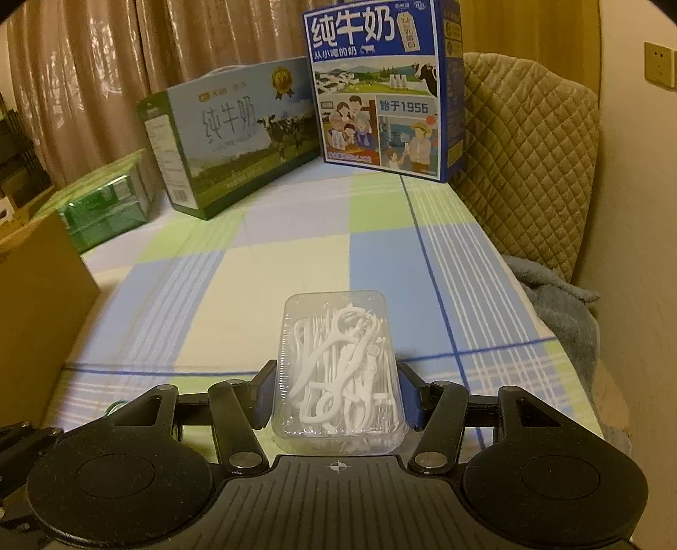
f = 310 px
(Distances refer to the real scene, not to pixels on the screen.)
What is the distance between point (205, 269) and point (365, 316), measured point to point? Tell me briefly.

Around 24.9 centimetres, point to point.

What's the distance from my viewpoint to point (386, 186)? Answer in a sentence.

That's 43.4 centimetres.

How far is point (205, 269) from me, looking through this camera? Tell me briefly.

33.4 centimetres, roughly.

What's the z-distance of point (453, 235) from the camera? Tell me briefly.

About 32.6 centimetres.

